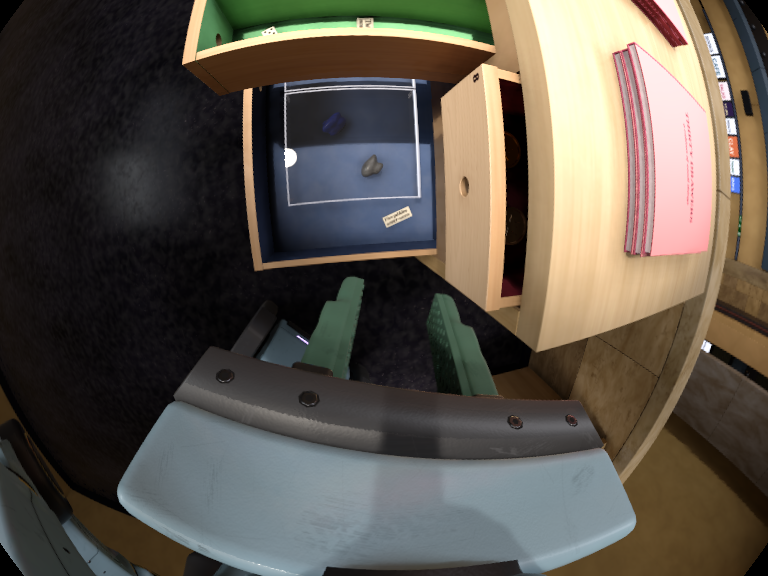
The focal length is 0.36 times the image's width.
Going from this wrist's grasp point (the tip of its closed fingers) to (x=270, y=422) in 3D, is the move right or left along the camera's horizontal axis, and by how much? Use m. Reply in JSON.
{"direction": "left", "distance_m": 0.030}

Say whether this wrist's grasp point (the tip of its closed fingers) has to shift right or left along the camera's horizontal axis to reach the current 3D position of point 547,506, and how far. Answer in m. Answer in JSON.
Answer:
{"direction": "right", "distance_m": 0.026}

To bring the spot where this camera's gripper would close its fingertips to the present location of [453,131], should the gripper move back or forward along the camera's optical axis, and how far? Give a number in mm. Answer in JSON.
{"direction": "forward", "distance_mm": 114}

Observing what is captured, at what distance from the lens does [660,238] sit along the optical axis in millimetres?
180

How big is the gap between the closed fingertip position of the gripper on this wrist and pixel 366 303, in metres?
1.059

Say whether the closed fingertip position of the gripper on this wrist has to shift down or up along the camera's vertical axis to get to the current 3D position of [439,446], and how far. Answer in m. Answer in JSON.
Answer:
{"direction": "down", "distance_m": 0.026}

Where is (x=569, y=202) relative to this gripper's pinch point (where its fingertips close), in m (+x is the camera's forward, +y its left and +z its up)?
(0.038, -0.149, 0.079)

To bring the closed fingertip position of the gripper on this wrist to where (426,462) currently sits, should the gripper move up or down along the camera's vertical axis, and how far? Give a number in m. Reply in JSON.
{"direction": "down", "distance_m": 0.027}

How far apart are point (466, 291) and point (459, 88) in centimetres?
22.1

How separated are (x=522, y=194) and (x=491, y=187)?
14.7cm

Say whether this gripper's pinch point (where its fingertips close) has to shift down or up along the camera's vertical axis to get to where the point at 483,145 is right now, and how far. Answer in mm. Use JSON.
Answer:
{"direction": "up", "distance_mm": 134}

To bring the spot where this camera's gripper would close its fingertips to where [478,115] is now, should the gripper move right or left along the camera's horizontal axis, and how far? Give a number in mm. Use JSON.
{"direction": "right", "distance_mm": 79}

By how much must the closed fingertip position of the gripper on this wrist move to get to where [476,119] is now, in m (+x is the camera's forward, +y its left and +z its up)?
(0.062, -0.079, 0.163)

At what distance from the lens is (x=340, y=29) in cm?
18.2

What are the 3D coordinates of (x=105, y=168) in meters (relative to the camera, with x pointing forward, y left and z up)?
(0.772, 1.363, 0.585)

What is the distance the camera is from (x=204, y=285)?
1.056m

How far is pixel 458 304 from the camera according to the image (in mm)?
1285

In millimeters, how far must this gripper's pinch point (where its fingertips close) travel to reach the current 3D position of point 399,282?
1052

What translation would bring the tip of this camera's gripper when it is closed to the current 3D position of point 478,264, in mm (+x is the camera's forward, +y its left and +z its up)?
(106, -85, 30)

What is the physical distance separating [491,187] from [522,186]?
147 mm
